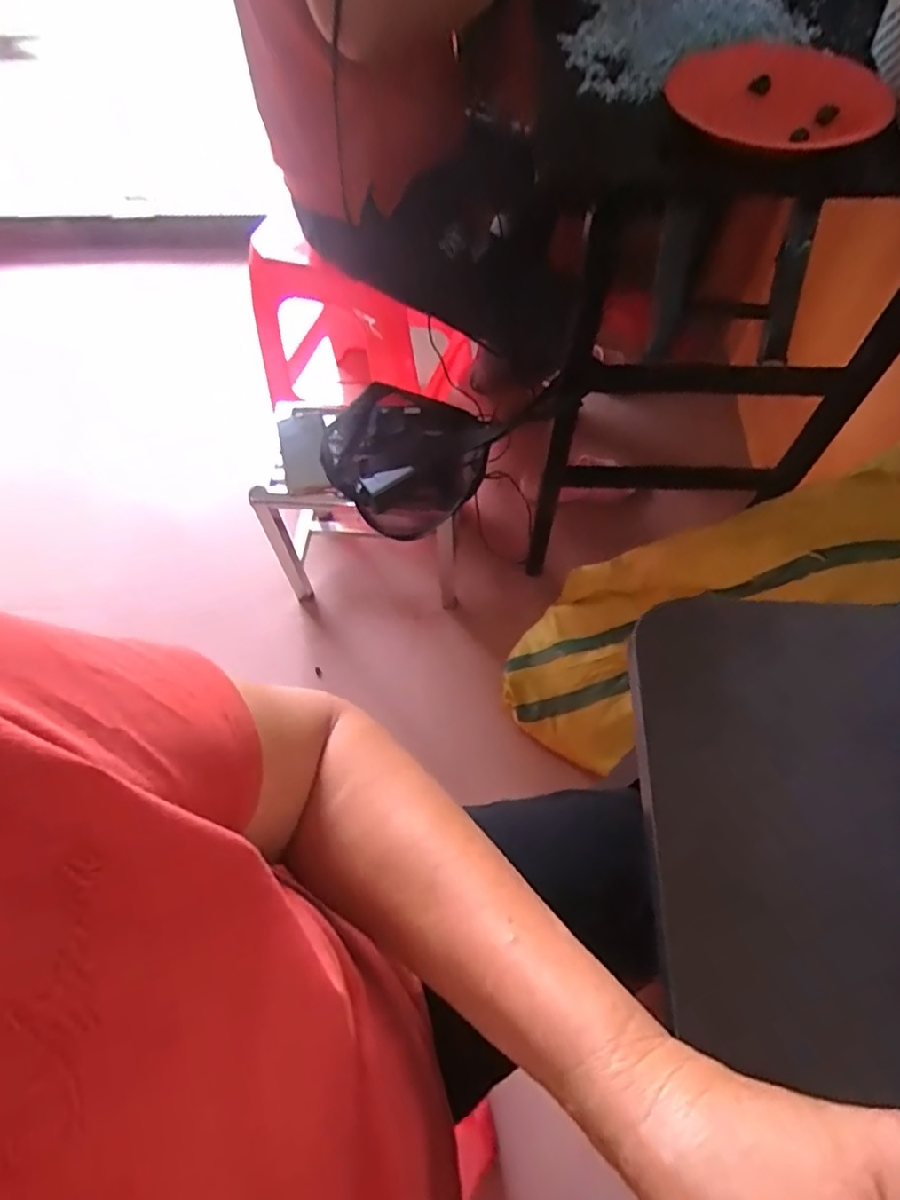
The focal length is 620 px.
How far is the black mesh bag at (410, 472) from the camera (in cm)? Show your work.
Edge pixels: (324, 436), (479, 486)
Physical size ≈ 24.9 cm
Size in the image = √((479 - 324)² + (486 - 436)²) = 163 px
Depth = focal length × physical size / size in the image = 620 × 24.9 / 163 = 94.7 cm
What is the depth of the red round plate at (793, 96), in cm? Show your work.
Edge pixels: (663, 88), (896, 108)
Physical size ≈ 22.9 cm
Size in the image = √((896 - 663)² + (108 - 88)²) = 234 px
Depth = focal length × physical size / size in the image = 620 × 22.9 / 234 = 60.7 cm
